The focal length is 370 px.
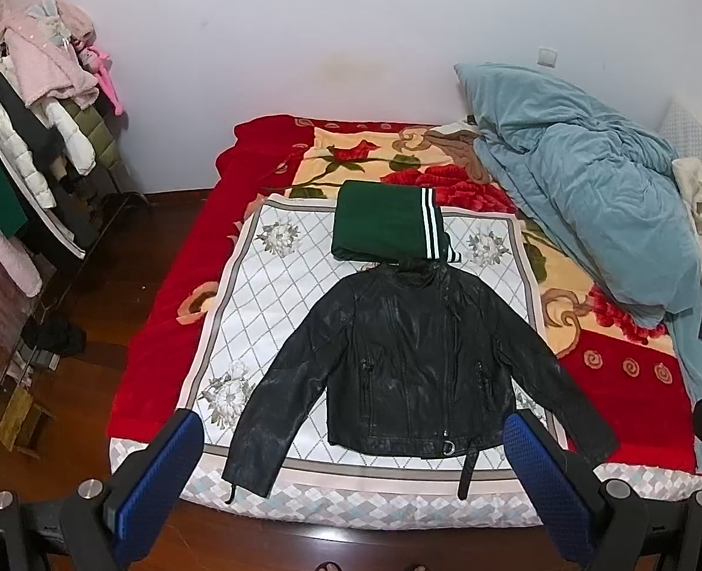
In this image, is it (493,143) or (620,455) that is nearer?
(620,455)

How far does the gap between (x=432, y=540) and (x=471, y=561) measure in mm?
158

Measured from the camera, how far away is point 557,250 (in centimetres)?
104.9

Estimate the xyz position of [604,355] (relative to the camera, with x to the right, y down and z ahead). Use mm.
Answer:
(685, 182, 803)

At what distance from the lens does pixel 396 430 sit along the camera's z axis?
0.710 metres

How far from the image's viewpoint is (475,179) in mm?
1276

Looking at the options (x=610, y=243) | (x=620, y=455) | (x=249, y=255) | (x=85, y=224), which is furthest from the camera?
(x=85, y=224)

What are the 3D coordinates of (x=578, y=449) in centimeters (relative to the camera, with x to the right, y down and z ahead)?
(50.8, 36.0, 63.9)

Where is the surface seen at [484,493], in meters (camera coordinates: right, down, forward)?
(0.274, 0.422, 0.626)

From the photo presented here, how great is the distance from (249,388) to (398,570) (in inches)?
29.39

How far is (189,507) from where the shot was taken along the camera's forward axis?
0.975 meters

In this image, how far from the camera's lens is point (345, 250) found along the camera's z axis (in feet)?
3.354

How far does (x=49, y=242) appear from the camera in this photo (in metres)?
1.218

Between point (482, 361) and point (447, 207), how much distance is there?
58.2 cm

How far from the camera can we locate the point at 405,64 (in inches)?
53.11

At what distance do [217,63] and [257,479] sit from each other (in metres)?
1.667

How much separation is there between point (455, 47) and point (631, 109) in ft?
3.023

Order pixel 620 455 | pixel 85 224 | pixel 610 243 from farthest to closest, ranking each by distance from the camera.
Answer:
1. pixel 85 224
2. pixel 610 243
3. pixel 620 455

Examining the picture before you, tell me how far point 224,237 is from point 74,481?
1.192 meters

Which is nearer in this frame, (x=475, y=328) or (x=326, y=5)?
(x=475, y=328)

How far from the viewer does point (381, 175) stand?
1309mm

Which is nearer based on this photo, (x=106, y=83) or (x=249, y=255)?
(x=249, y=255)

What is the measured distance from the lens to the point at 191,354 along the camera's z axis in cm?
86.1
